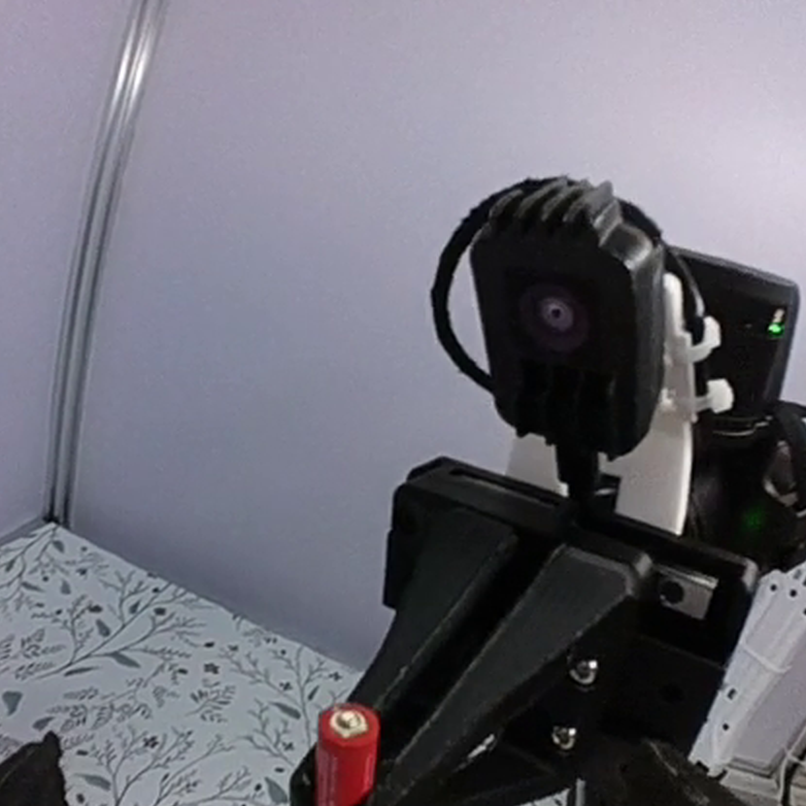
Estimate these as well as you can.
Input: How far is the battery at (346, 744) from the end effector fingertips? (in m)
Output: 0.011 m
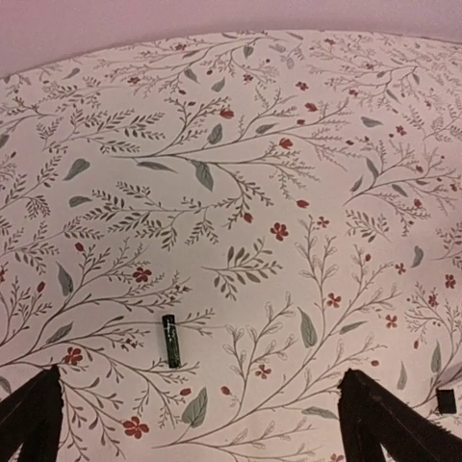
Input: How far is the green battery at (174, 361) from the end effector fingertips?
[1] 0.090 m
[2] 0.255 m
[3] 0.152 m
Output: 3
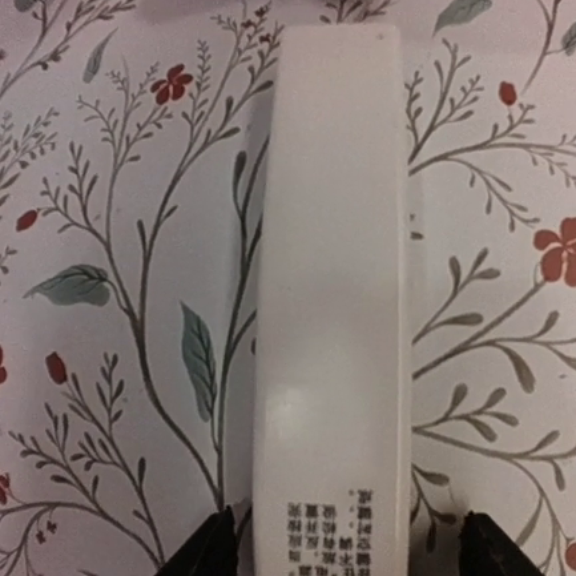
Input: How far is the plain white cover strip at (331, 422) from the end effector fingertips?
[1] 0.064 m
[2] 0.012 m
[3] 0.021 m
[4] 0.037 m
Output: 4
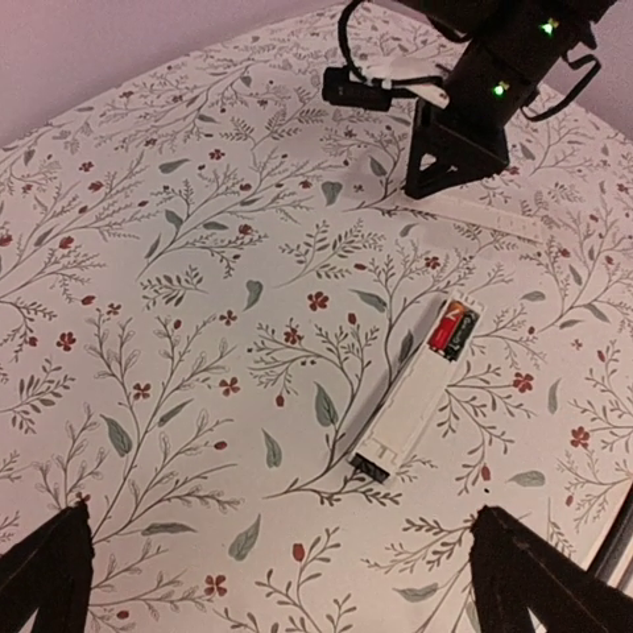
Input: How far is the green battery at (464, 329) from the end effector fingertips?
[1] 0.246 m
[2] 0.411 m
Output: 1
